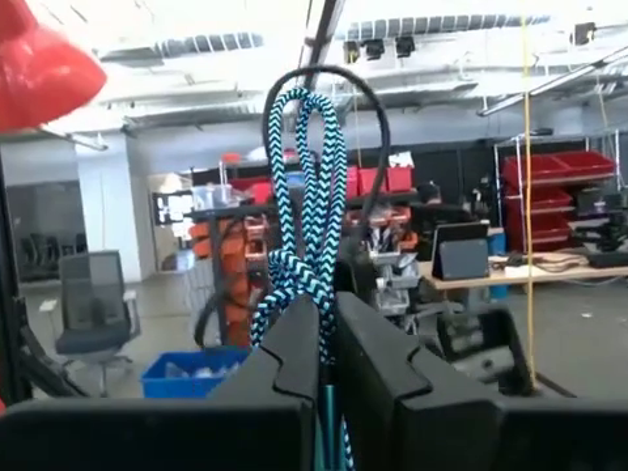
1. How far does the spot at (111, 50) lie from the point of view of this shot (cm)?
382.8 cm.
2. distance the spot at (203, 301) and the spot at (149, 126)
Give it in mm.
3053 mm.
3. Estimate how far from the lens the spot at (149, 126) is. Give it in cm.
487.6 cm.
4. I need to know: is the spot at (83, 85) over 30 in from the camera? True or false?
False.
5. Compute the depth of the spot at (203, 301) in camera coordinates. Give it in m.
2.686 m.
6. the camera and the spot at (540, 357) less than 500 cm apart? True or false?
True.
